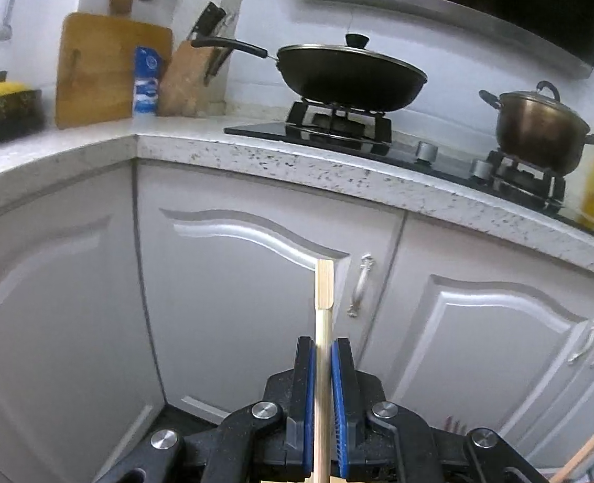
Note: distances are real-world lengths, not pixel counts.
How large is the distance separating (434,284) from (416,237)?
81mm

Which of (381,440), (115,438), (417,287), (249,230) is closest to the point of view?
(381,440)

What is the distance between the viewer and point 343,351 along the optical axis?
0.108 meters

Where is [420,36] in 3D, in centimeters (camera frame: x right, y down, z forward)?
(34.7, -62.0, 77.1)

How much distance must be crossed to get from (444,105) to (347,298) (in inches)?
27.45

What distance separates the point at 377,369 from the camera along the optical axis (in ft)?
1.751

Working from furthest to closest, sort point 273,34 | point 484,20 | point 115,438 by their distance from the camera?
point 273,34
point 484,20
point 115,438

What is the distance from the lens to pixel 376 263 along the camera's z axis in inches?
17.99

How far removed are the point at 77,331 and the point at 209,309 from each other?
25.3 centimetres

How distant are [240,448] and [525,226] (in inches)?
17.21

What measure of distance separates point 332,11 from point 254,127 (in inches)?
22.49

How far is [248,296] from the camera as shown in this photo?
1.778 feet

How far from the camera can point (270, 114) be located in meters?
0.973

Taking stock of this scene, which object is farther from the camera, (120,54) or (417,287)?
(120,54)

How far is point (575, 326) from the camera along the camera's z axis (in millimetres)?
393

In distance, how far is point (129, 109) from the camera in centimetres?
72.1

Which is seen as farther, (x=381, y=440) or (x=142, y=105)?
(x=142, y=105)

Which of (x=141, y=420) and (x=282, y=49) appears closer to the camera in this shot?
(x=282, y=49)

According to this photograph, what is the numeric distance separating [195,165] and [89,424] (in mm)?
533

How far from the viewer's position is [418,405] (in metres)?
0.541

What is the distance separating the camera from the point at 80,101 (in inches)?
22.75

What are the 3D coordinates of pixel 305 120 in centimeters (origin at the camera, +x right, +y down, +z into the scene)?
(1.7, -28.0, 71.6)

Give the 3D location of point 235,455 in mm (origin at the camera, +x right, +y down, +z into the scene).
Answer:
(-14, 46, 58)
